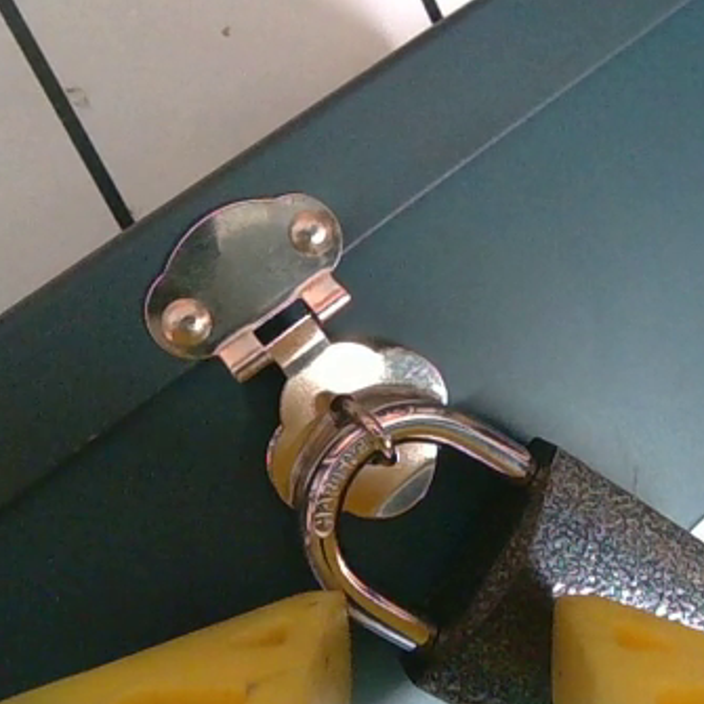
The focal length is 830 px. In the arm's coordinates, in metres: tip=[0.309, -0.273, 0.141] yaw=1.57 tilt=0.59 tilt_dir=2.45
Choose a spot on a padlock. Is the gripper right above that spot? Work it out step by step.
Padlock: at (593, 576)
Going straight down, the gripper lands at: (449, 635)
Offset right in the image ≈ 0.015 m
Offset up in the image ≈ 0.006 m
Image right, in the arm's axes = (cos(yaw), sin(yaw)) = (cos(1.57), sin(1.57)) = (0.001, 1.000)
Image up, in the arm's axes = (-sin(yaw), cos(yaw)) = (-1.000, 0.001)
Move = offset right × image right + offset up × image up = 0.015 × (0.001, 1.000) + 0.006 × (-1.000, 0.001) = (-0.006, 0.015) m
Goal = tip + move = (0.309, -0.273) + (-0.006, 0.015) = (0.303, -0.258) m
Length of the move = √((-0.006)² + 0.015²) = 0.016 m
Lined up (within 0.02 m)? 0.016 < 0.02, so yes
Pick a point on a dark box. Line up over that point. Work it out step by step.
Dark box: at (610, 202)
Going straight down, the gripper lands at: (449, 635)
Offset right in the image ≈ 0.024 m
Offset up in the image ≈ 0.050 m
Image right, in the arm's axes = (cos(yaw), sin(yaw)) = (cos(1.57), sin(1.57)) = (0.001, 1.000)
Image up, in the arm's axes = (-sin(yaw), cos(yaw)) = (-1.000, 0.001)
Move = offset right × image right + offset up × image up = 0.024 × (0.001, 1.000) + 0.050 × (-1.000, 0.001) = (-0.050, 0.024) m
Goal = tip + move = (0.309, -0.273) + (-0.050, 0.024) = (0.259, -0.249) m
Length of the move = √((-0.050)² + 0.024²) = 0.055 m
Lined up before the move (within 0.02 m)? 0.055 ≥ 0.02, so no
